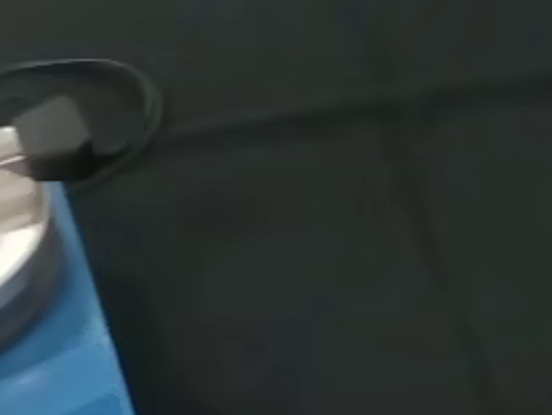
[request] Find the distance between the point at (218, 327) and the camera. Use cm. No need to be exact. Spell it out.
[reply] sixty-two centimetres
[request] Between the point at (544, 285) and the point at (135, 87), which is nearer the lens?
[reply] the point at (544, 285)
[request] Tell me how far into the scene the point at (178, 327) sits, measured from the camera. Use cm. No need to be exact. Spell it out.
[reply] sixty-two centimetres
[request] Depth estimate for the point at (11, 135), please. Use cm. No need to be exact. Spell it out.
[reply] fifty-seven centimetres
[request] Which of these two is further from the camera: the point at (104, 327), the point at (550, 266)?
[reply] the point at (550, 266)
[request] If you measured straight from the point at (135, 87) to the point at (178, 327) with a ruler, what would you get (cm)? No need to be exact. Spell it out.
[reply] twenty-two centimetres
